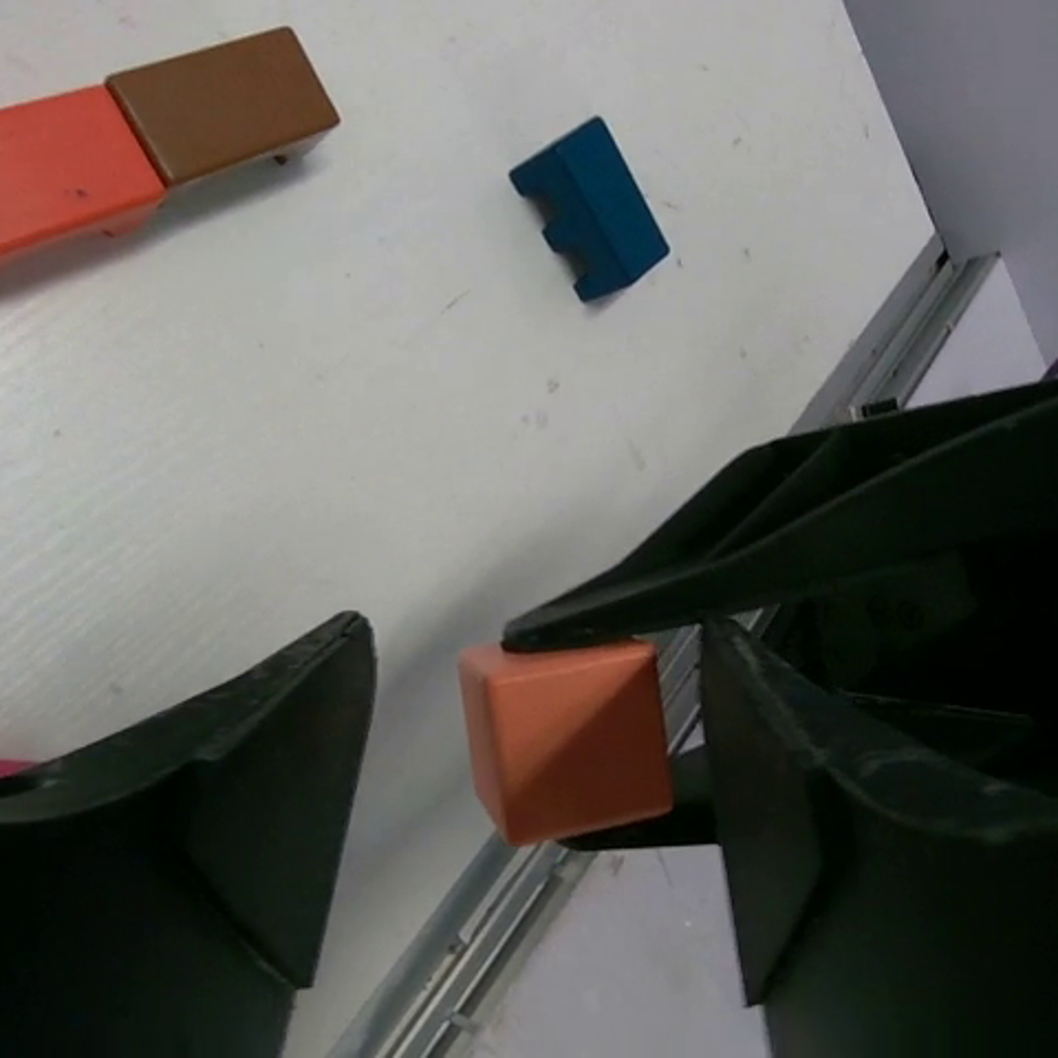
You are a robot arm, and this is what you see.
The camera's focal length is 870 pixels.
Tell me the distance between the camera and the brown block at 230,104. (Unit: centimetres) Roughly is fine. 24cm.
How much is the width of the brown block at 230,104 in centimetres? Roughly is fine. 3cm.
Estimate depth: the orange-red block at 567,737. (Unit: centimetres) Roughly is fine. 14cm.
What gripper opening do I need for the orange-red block at 567,737 in centimetres? Roughly is fine. 3cm.
